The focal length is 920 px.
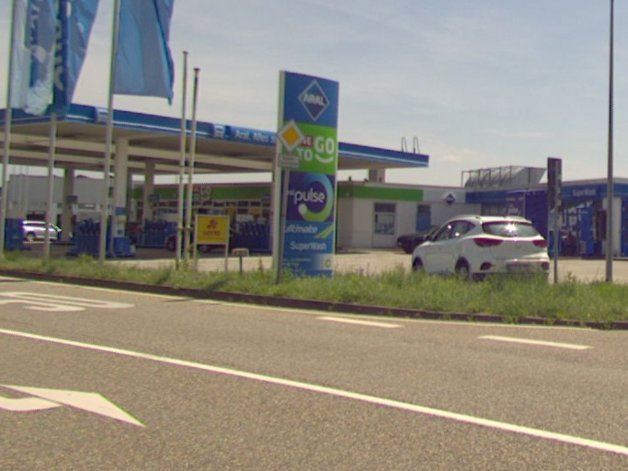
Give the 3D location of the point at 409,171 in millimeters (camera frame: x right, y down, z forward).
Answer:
(5398, -3458, 51871)

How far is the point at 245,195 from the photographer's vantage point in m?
60.1

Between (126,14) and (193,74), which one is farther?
(126,14)

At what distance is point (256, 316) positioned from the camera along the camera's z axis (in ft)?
46.3

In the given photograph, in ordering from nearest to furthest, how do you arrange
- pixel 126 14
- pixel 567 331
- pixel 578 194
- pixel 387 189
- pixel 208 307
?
pixel 567 331
pixel 208 307
pixel 126 14
pixel 578 194
pixel 387 189

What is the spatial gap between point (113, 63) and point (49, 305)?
796 centimetres

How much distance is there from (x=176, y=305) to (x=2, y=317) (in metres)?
2.72

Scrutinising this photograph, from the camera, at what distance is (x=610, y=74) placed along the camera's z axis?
1811 centimetres

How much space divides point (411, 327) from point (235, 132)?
99.0 feet

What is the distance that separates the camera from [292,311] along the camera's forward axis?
14477 millimetres

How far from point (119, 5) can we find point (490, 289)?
38.0ft

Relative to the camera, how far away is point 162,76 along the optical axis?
22.2m

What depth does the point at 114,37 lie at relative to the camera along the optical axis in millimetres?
22200

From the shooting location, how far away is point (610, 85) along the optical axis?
59.4 feet

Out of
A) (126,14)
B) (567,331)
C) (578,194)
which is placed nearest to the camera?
(567,331)

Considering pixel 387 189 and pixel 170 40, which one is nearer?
pixel 170 40

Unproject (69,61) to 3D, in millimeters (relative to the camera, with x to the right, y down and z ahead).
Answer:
(-5790, -4158, 24121)

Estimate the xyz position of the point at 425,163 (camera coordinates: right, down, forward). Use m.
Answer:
(6.17, -3.87, 50.98)

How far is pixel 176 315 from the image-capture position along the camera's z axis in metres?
14.1

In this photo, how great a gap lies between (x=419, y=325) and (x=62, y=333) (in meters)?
4.40

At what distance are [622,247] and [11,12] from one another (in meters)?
28.6

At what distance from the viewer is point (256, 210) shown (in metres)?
59.6
